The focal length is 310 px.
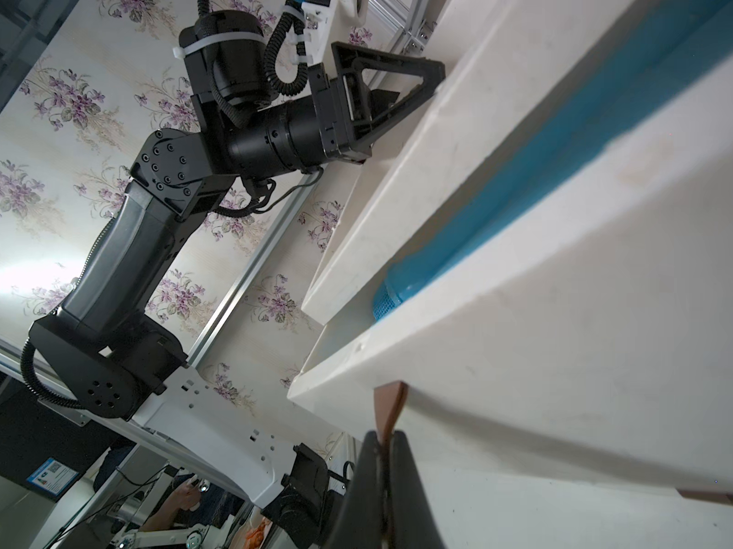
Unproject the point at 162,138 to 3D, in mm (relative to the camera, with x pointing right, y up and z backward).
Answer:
(-185, 116, -292)

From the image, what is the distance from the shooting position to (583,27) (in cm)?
6.2

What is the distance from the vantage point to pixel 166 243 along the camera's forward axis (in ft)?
1.09

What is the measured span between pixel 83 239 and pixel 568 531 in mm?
910

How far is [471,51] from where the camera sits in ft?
0.26

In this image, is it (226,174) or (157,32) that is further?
(157,32)

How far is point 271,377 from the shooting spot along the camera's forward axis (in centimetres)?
73.9

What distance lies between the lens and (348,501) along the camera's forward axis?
2.64 inches

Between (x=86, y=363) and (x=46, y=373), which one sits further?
(x=46, y=373)

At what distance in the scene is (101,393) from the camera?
352 millimetres

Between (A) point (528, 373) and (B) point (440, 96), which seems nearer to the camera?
(A) point (528, 373)

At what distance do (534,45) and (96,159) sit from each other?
871mm

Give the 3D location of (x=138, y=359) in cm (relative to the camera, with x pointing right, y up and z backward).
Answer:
(-25.8, -9.0, -36.6)

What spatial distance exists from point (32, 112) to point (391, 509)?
964 mm

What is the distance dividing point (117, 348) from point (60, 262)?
49.6 centimetres

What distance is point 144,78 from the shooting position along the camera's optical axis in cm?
67.0

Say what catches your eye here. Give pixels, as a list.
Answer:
- blue microphone (512, 191)

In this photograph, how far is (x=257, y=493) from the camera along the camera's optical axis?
15.50 inches
